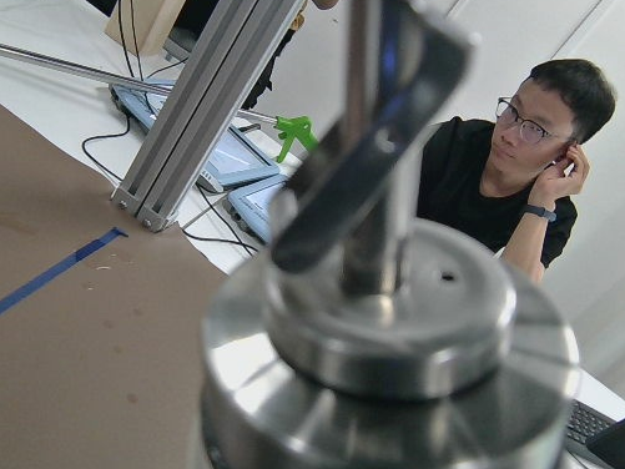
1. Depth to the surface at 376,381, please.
approx. 13.1 centimeters
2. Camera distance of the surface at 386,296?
approx. 14.4 centimeters
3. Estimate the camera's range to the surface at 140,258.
approx. 58.7 centimeters
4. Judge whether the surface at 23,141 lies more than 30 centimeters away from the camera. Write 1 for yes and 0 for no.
1
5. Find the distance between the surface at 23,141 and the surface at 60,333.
approx. 26.5 centimeters
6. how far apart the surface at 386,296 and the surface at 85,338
approx. 39.7 centimeters
